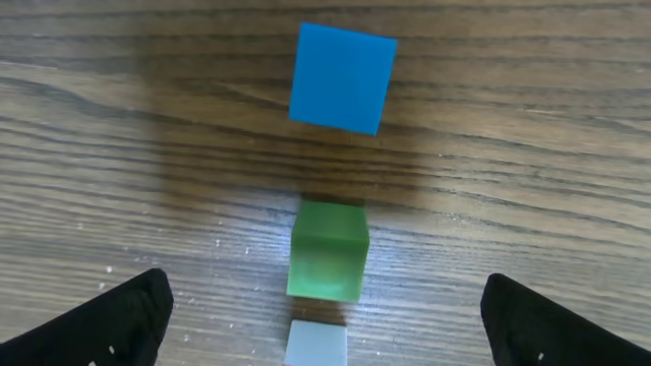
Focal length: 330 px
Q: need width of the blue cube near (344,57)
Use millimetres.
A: 25 millimetres
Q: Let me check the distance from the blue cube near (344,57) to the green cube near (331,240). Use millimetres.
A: 56 millimetres
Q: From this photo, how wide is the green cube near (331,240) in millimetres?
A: 25 millimetres
